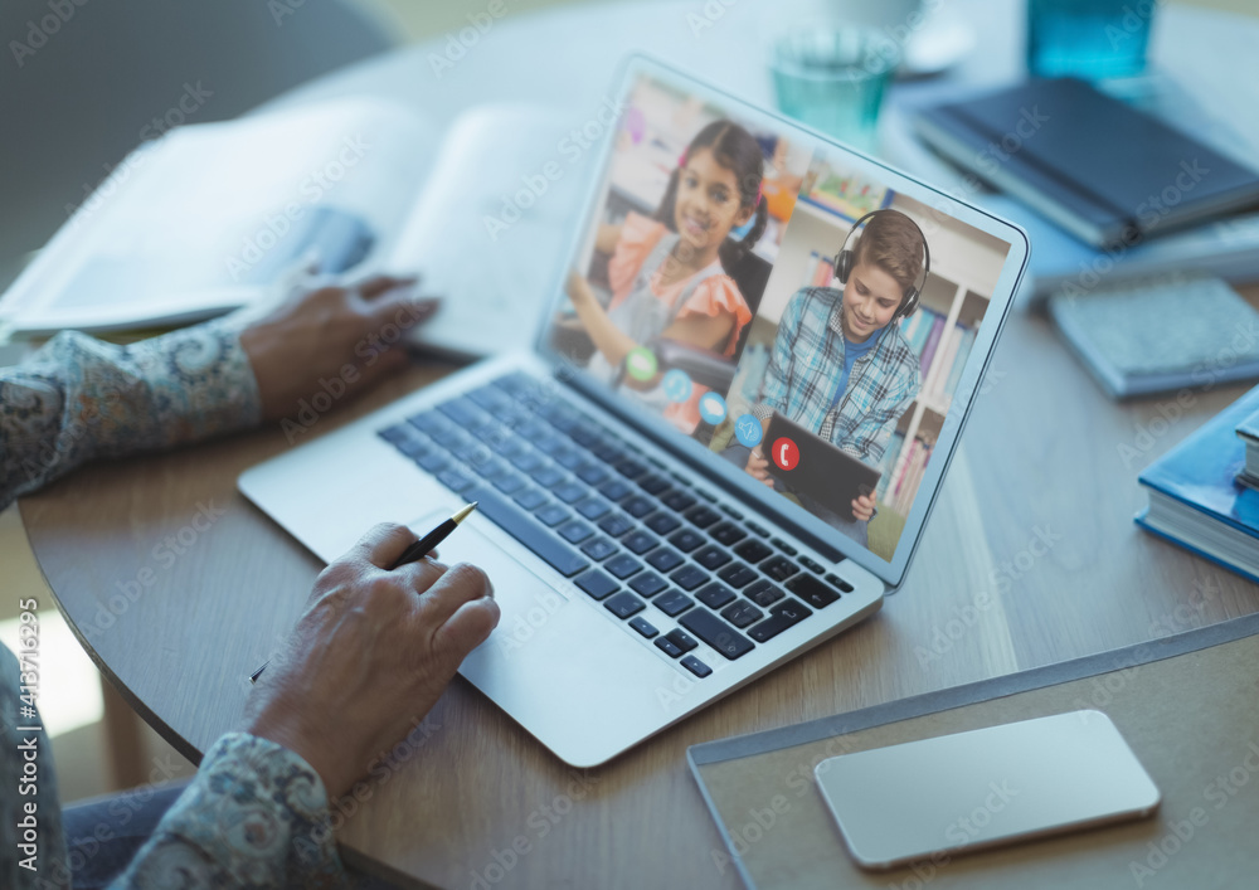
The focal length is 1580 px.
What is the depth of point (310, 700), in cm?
70.3
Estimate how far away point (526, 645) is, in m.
0.743
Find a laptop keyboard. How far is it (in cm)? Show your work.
Pixel: (617, 520)
Endpoints: (424, 411), (798, 622)
Span in the image = √((798 - 424)² + (622 - 411)²) = 429 px
Physical span ≈ 22.1 cm
Distance from the camera = focal length · physical span / span in the image = 1580 · 22.1 / 429 = 81.4 cm
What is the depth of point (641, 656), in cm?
73.3
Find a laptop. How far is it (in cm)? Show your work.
Pixel: (636, 453)
Endpoints: (466, 661), (944, 195)
Span in the image = √((944 - 466)² + (661 - 195)²) = 668 px
Physical span ≈ 33.8 cm
Distance from the camera = focal length · physical span / span in the image = 1580 · 33.8 / 668 = 79.9 cm
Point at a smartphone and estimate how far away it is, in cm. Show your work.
Pixel: (983, 788)
Endpoints: (830, 808), (1142, 768)
Span in the image = √((1142 - 830)² + (808 - 768)²) = 315 px
Physical span ≈ 13.3 cm
Distance from the camera = focal length · physical span / span in the image = 1580 · 13.3 / 315 = 66.7 cm
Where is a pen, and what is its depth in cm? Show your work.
Pixel: (411, 554)
Endpoints: (249, 680), (476, 504)
Span in the image = √((476 - 249)² + (680 - 504)²) = 287 px
Physical span ≈ 14.0 cm
Distance from the camera = focal length · physical span / span in the image = 1580 · 14.0 / 287 = 77.1 cm
